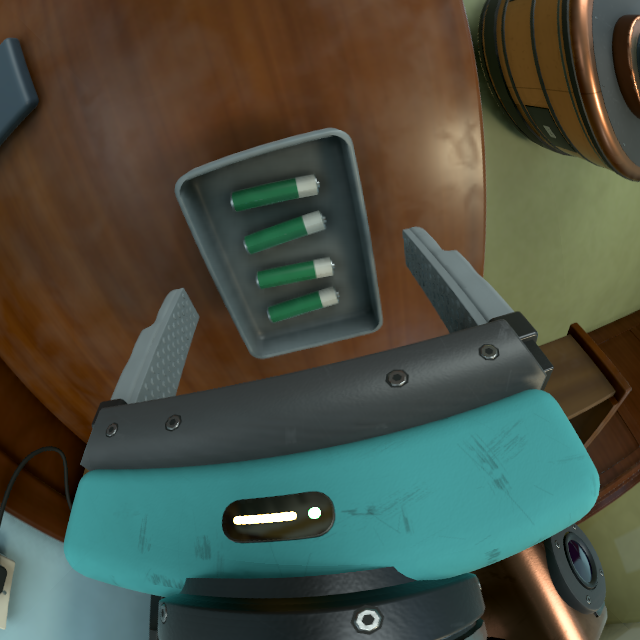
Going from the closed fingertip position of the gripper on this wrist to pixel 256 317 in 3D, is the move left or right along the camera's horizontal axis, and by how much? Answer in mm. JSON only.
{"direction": "left", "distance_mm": 28}

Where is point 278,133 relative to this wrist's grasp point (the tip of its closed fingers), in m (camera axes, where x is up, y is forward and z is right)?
(0.090, 0.013, -0.012)

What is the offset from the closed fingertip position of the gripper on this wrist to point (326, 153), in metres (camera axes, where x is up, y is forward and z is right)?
(0.061, -0.009, 0.016)

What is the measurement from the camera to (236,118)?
0.15 metres

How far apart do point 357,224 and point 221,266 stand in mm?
79

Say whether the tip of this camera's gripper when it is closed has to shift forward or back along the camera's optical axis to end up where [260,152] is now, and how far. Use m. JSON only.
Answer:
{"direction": "back", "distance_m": 0.029}

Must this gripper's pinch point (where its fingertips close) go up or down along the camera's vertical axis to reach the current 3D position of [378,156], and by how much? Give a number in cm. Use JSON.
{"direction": "up", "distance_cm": 8.1}

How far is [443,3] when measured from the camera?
111 mm

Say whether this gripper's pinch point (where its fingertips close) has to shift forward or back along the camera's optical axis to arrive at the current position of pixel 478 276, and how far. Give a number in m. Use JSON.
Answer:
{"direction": "back", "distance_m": 0.051}

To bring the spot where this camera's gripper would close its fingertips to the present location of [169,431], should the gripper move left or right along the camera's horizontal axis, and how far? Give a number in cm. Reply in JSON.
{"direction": "left", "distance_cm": 2.1}

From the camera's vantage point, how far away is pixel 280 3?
0.11m

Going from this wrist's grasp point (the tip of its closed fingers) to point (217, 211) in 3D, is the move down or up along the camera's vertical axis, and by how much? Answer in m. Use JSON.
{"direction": "up", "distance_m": 0.035}

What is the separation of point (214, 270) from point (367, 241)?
0.08 m

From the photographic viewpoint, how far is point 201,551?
0.128ft

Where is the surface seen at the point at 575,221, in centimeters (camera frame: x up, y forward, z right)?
(41.3, 95.8, 107.1)

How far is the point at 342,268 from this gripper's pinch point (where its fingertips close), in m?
0.04

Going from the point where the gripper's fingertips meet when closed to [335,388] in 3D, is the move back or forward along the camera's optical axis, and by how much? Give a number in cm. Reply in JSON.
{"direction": "back", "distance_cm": 8.8}

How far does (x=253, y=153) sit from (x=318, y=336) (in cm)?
11.6

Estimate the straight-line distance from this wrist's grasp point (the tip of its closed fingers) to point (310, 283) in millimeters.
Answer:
38

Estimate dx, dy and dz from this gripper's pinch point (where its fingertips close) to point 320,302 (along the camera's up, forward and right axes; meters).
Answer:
(-0.012, 0.033, 0.013)
